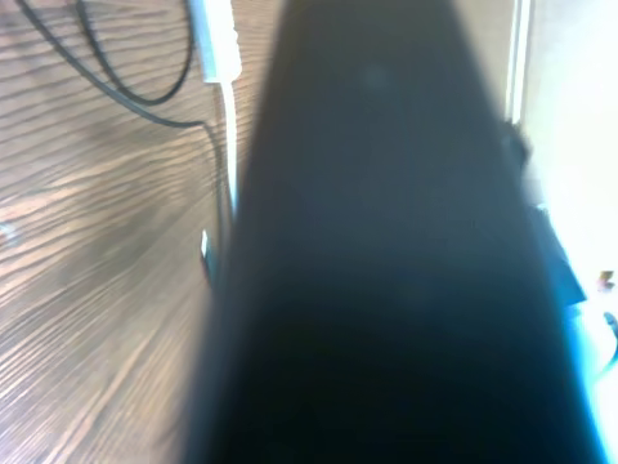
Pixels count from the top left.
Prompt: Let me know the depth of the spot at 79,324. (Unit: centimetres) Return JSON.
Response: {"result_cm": 31.3}

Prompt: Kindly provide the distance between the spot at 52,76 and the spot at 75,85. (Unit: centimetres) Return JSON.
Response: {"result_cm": 2.0}

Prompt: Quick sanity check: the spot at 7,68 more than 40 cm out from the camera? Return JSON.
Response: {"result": false}

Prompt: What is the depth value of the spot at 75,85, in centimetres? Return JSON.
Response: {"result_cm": 31.0}

